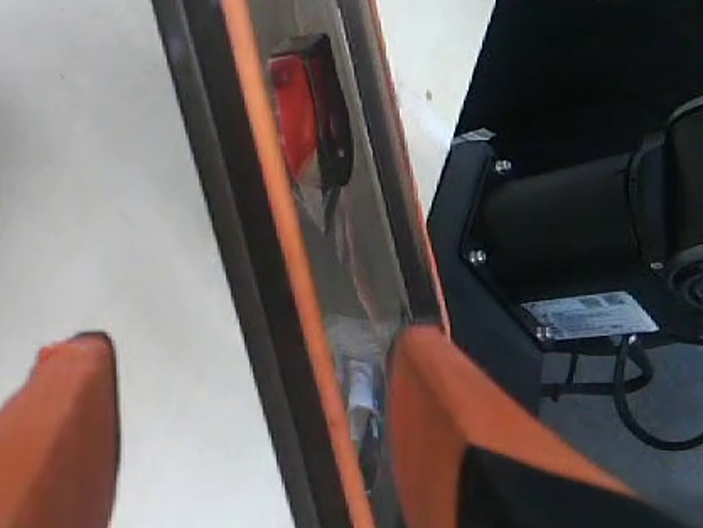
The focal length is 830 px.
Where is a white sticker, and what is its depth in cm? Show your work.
Position in the image: (579, 312)
Edge pixels: (534, 321), (645, 311)
Span in pixels = sqrt((645 - 534)^2 + (321 - 311)^2) = 111 px
Actual span: about 6.2 cm
Depth = focal length * actual span / span in pixels = 830 * 6.2 / 111 = 46.4 cm
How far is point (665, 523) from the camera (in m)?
0.071
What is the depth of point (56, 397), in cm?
9.5
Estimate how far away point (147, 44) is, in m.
0.371
